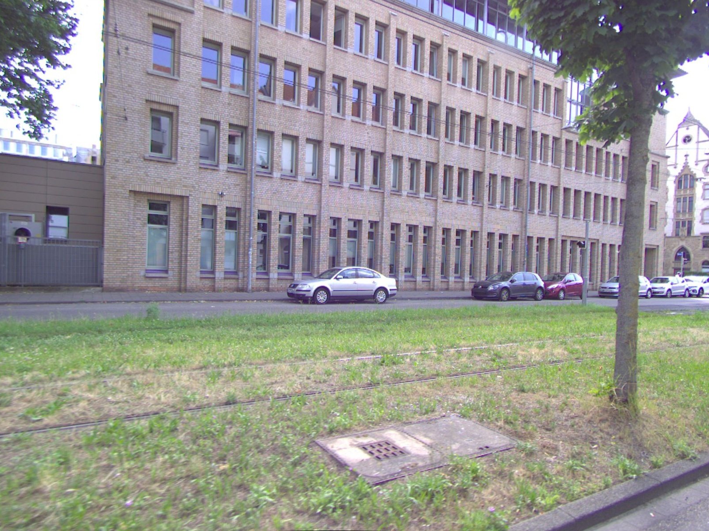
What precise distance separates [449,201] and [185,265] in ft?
50.6

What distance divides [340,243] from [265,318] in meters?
12.2

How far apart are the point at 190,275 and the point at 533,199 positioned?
22983mm

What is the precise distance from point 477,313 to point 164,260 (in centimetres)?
1273

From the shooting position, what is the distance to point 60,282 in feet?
51.9

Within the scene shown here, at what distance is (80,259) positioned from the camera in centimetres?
1610

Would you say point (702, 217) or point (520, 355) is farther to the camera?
point (702, 217)

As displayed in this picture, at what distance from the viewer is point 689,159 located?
67.8m

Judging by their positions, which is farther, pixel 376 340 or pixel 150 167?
pixel 150 167

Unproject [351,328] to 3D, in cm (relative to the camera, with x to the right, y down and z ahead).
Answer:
(-6, 128, 910)

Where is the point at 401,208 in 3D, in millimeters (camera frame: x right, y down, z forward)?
(2566, -3032, 24102)

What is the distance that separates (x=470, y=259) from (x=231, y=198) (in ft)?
50.8

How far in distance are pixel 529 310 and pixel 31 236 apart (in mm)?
19133

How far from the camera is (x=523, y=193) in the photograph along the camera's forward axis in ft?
96.3

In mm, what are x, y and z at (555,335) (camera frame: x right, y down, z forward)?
(4278, 1432, 9521)

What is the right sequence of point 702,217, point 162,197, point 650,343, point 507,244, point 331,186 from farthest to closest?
point 702,217 → point 507,244 → point 331,186 → point 162,197 → point 650,343

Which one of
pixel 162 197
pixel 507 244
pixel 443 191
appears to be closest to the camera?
pixel 162 197

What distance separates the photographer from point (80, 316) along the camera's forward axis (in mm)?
8937

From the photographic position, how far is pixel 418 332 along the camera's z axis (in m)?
9.15

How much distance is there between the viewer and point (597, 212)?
112 feet

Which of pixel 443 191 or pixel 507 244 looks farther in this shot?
pixel 507 244

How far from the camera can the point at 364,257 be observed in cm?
2290

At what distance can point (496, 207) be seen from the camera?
28.2 meters
